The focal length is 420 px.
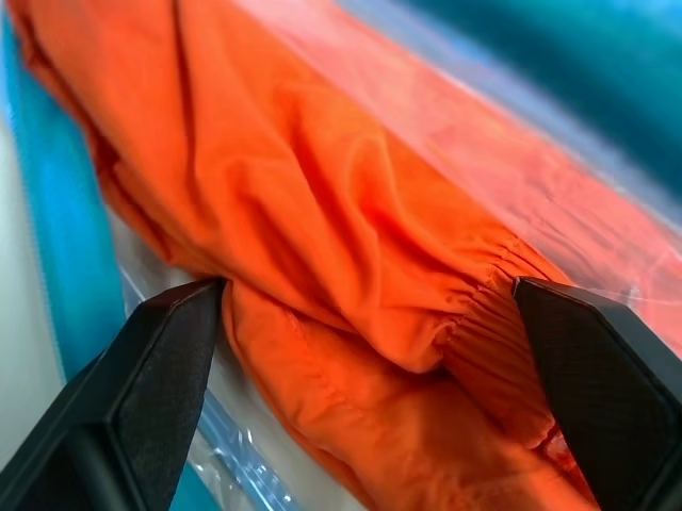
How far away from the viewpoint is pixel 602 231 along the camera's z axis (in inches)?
4.21

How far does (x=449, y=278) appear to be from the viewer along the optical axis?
0.096 m

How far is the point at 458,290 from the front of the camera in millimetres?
96

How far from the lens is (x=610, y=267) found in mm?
107

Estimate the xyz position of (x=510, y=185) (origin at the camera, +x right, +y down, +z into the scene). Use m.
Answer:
(0.046, -0.018, 0.110)

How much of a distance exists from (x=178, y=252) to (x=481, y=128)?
8.3 cm

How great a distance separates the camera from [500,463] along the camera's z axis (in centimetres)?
8.6

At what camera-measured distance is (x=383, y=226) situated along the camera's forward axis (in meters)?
0.095

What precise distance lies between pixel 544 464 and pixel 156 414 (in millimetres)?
76

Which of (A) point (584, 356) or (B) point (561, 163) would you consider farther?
(B) point (561, 163)

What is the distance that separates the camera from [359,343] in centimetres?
9.7

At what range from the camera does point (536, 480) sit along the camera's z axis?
8.4cm

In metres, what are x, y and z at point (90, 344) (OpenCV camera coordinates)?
(-0.053, 0.019, 0.089)

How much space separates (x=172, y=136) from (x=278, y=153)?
0.023m

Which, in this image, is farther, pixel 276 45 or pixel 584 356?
pixel 276 45

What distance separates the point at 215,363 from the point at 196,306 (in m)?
0.022

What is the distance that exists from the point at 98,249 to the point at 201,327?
3.4cm

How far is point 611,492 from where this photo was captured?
69 mm

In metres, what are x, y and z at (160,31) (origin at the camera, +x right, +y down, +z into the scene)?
(-0.038, -0.048, 0.090)

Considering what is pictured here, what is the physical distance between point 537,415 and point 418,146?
69mm
